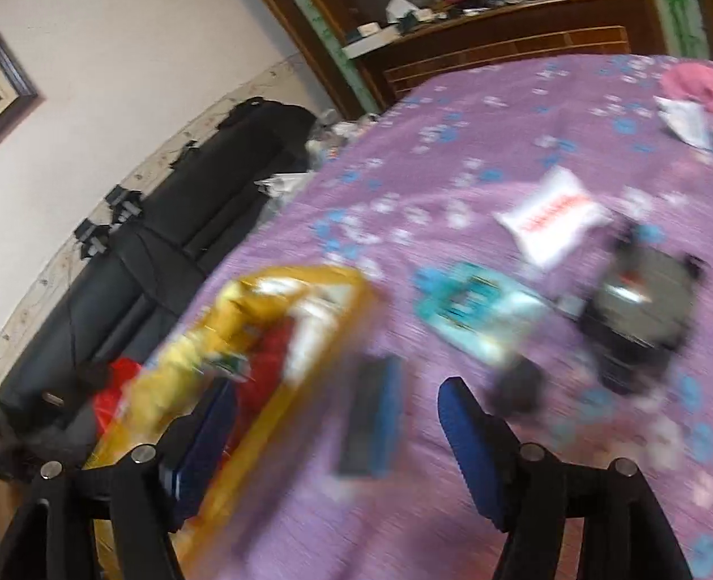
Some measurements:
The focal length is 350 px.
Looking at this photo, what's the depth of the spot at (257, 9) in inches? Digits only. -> 54.2
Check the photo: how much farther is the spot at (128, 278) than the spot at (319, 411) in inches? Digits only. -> 31.6
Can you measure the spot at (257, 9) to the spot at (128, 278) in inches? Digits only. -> 61.0
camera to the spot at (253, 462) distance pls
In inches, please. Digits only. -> 6.9
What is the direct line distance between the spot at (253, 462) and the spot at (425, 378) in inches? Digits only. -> 4.6
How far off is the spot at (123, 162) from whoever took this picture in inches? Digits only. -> 44.8
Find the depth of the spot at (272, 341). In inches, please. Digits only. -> 9.4
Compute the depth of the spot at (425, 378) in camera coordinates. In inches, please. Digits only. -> 8.5
